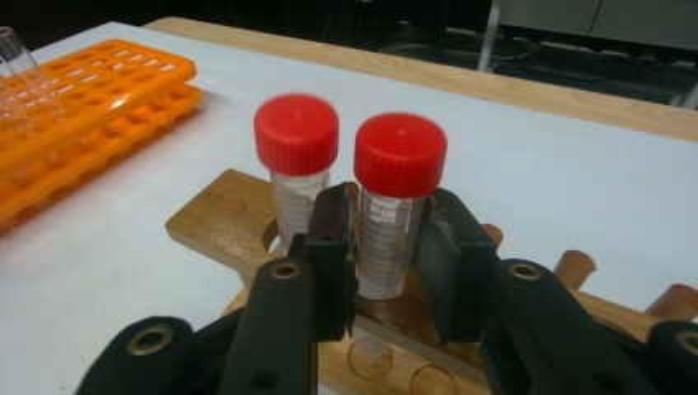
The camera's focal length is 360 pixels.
Q1. Length of the straight line joining pixel (665, 218) and pixel (415, 150) (inches)? Digits only.
A1. 9.7

Q2. i need the depth for pixel (665, 218)
Measure in inches. Digits only.
A2. 8.9

Q3. For this image, determine the depth of pixel (165, 91). Measure in inches. Digits only.
A3. 11.6

Q4. Please compare pixel (40, 170) and pixel (665, 127) and say which is nearer to the camera.
A4. pixel (40, 170)

Q5. Looking at this photo, what's the depth of pixel (600, 35) (inches)? Digits only.
A5. 51.8

Q6. Check whether the distance from the camera to pixel (76, 206) exceeds 7 inches. True or false?
A6. True

Q7. distance from camera to pixel (415, 150) (inches)? Digits only.
A7. 2.7

